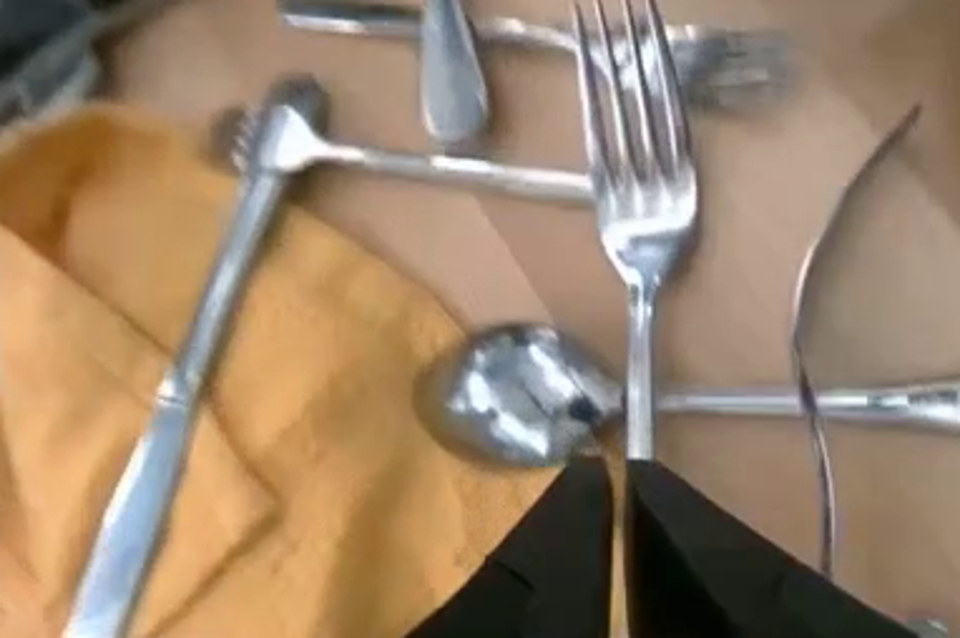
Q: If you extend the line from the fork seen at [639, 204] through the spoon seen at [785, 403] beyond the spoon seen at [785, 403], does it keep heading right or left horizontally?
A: right
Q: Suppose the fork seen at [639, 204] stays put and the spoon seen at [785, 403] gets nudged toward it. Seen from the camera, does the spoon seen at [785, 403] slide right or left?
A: left
